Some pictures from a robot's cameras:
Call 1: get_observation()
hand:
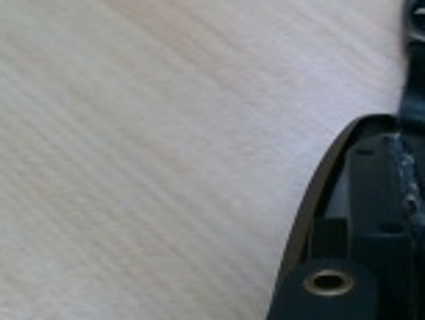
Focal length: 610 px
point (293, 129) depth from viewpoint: 13.9 cm
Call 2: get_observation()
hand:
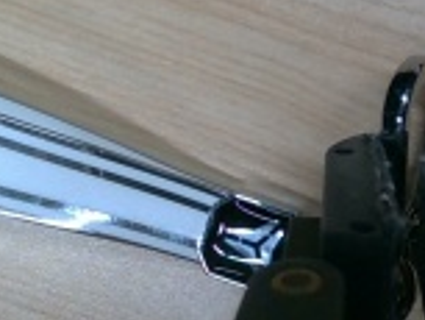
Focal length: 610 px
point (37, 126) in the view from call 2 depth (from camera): 12.4 cm
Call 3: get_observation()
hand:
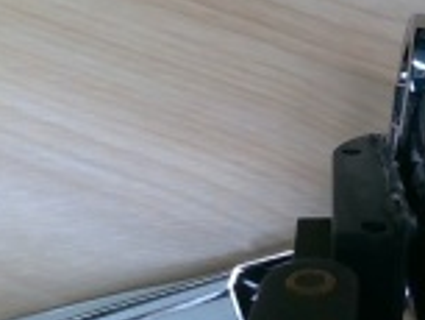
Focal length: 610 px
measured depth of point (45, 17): 13.6 cm
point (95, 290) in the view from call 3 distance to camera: 13.7 cm
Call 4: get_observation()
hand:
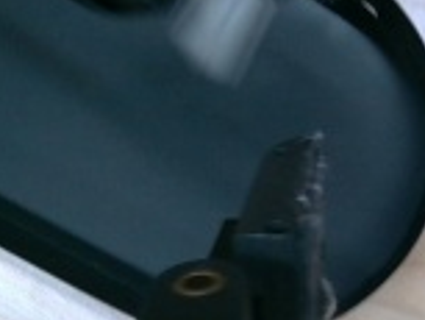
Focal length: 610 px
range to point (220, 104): 25.7 cm
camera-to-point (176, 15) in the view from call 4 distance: 26.3 cm
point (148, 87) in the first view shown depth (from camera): 15.2 cm
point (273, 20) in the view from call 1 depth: 15.7 cm
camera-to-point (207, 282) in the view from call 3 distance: 12.6 cm
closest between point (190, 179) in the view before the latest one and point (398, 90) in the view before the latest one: point (398, 90) in the view before the latest one
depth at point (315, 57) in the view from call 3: 12.3 cm
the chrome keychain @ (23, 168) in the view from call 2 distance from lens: 12.4 cm
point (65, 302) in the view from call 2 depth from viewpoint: 12.8 cm
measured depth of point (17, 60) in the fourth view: 27.5 cm
